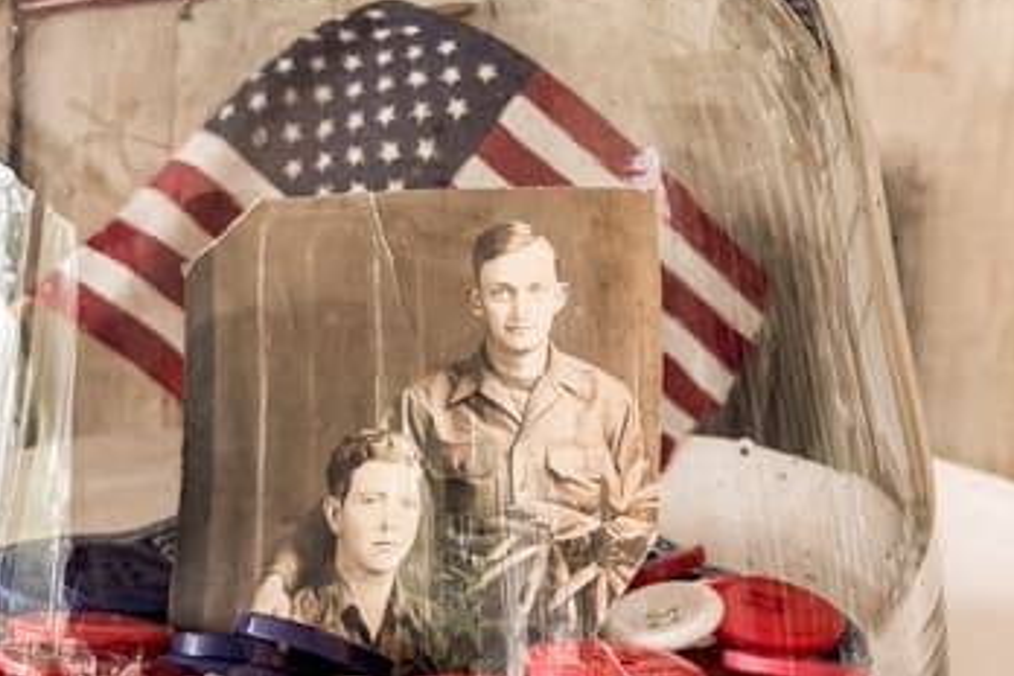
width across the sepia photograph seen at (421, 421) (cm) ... 8.1
